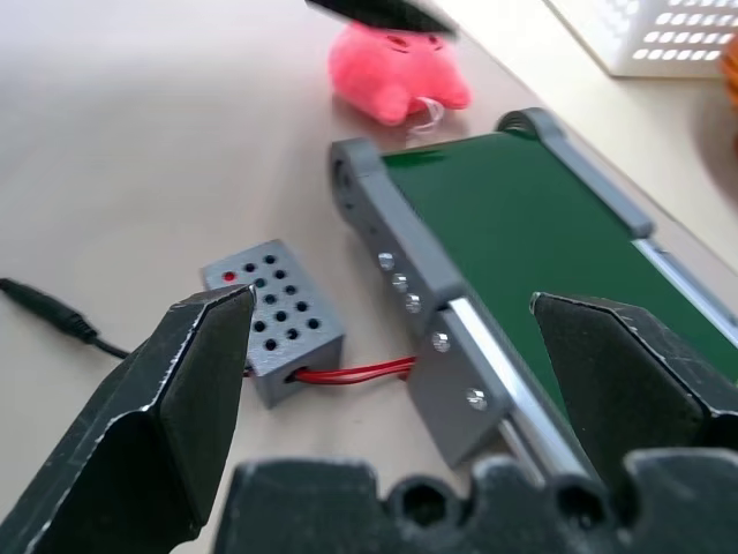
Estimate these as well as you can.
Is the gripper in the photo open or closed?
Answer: It is open.
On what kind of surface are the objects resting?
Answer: The objects are resting on a plain, light-coloured flat surface.
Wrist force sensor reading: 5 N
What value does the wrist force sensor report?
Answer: The wrist force sensor reports a force of 5 N.
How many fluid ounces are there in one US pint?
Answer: 16 US fluid ounces
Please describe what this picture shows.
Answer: The picture shows a dark gripper over a light surface, with a small conveyor with a green belt, a grey perforated box with red wires, a black cable, a pink plush toy and part of a white basket in view.
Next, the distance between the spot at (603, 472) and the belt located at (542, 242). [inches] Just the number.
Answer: 5.0
